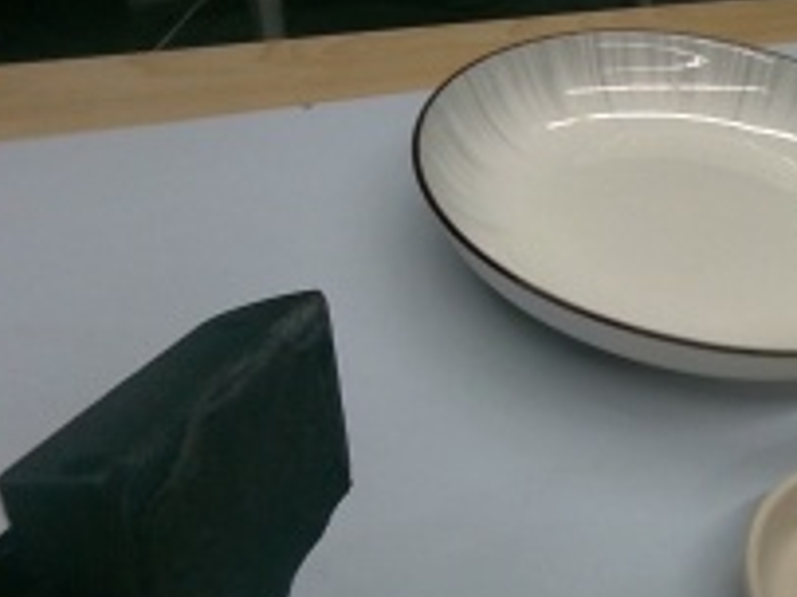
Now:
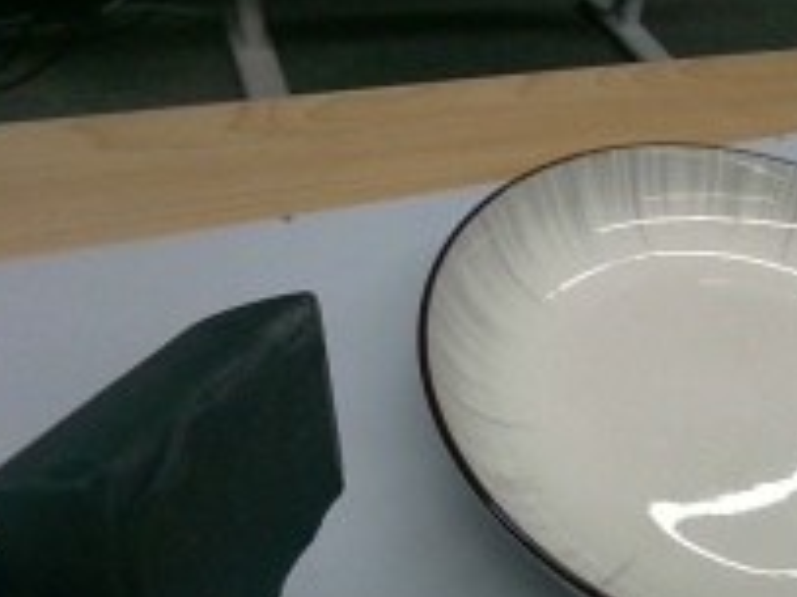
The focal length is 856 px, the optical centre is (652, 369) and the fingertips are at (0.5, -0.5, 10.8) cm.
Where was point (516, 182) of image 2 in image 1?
[495, 54]
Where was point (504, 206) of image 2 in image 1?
[485, 71]
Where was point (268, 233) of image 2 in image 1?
[291, 118]
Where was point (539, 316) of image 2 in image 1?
[518, 158]
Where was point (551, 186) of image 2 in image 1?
[526, 59]
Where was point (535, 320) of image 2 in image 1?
[515, 161]
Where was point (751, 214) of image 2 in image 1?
[706, 81]
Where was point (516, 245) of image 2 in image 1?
[496, 102]
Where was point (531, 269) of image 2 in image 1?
[509, 121]
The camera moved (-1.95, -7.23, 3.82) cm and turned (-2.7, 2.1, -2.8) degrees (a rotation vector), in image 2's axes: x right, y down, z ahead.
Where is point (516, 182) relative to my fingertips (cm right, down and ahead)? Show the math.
Same point in image 1: (495, 54)
Lens distortion: small
Corrected for the turn = (495, 54) rotated by (2.7, -2.1, 2.8) degrees = (476, -3)
Parallax in y = -3 - 182 = -185 px
Pixels from centre = -3 - 369 = -372 px
Depth = (focal length * move down - pixels from centre * move ahead) / parallax = (856 * (-7.23) - (-372) * 3.82) / (-185) = (-6188.88 - (-1421.04)) / (-185) = -4767.84 / (-185) = 25.8 cm
Right of the camera = (x - centre x) * depth / focal length = (516 - 652) * 25.8 / 856 = -4.1 cm
Down from the camera = (y - centre y) * depth / focal length = (182 - 369) * 25.8 / 856 = -5.6 cm
From the fingertips = (right, down, depth) - fingertips = (-4.1, -5.6, 25.8) - (0.5, -0.5, 10.8) = (-4.6, -5.1, 15.0) cm
If I closed now, would that point be between the fingertips? no
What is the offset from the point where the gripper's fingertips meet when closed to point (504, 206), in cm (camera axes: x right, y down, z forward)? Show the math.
Same point in image 1: (485, 71)
Lens distortion: small
Corrected for the turn = (485, 71) rotated by (2.7, -2.1, 2.8) degrees = (465, 14)
Parallax in y = 14 - 206 = -192 px
Pixels from centre = 14 - 369 = -355 px
Depth = (focal length * move down - pixels from centre * move ahead) / parallax = (856 * (-7.23) - (-355) * 3.82) / (-192) = (-6188.88 - (-1356.1)) / (-192) = -4832.78 / (-192) = 25.2 cm
Right of the camera = (x - centre x) * depth / focal length = (504 - 652) * 25.2 / 856 = -4.4 cm
Down from the camera = (y - centre y) * depth / focal length = (206 - 369) * 25.2 / 856 = -4.8 cm
From the fingertips = (right, down, depth) - fingertips = (-4.4, -4.8, 25.2) - (0.5, -0.5, 10.8) = (-4.9, -4.3, 14.4) cm
If I closed now, would that point be between the fingertips? no
